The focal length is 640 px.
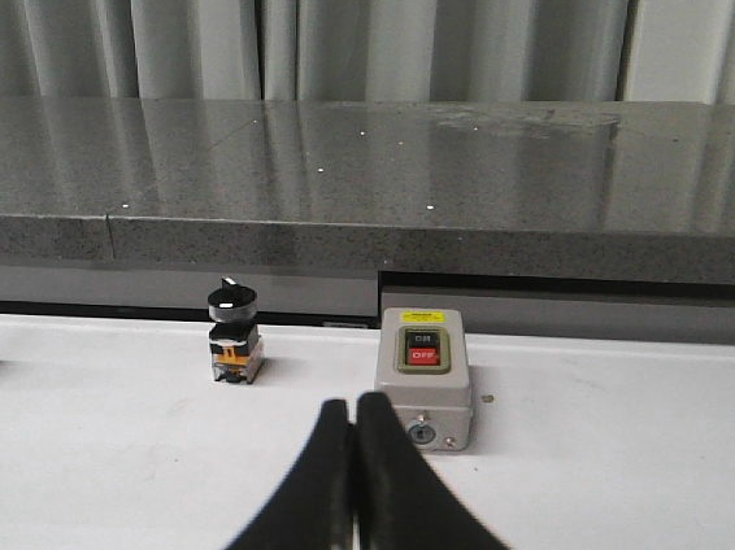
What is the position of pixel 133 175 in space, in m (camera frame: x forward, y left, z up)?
(0.634, 0.234, 0.099)

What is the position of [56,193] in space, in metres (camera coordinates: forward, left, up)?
(0.576, 0.282, 0.074)

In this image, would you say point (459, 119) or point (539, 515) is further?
point (459, 119)

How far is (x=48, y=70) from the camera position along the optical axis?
111.2cm

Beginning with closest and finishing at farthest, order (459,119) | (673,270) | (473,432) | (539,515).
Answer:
(539,515)
(473,432)
(673,270)
(459,119)

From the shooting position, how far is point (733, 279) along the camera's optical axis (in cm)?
49.0

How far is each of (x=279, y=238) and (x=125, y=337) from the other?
157 mm

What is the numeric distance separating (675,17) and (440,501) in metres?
1.09

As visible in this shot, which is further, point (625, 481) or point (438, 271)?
point (438, 271)

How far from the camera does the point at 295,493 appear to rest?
8.0 centimetres

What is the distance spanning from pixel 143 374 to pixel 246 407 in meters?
0.10

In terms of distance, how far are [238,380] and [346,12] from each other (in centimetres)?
77.4

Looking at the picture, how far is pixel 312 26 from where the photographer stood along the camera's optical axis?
1027 millimetres

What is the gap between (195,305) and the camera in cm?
55.7

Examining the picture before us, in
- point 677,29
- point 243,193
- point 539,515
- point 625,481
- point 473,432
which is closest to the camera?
point 539,515

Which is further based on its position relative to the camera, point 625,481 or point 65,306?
point 65,306

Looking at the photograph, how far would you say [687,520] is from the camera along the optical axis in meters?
0.35

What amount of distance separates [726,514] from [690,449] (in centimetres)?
5.5

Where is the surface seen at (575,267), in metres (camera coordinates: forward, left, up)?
(0.497, -0.160, 0.006)

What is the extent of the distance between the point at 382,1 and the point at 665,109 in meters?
0.47

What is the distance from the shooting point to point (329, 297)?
548mm

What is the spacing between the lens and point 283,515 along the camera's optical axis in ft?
0.25

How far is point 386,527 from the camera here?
2.90 inches
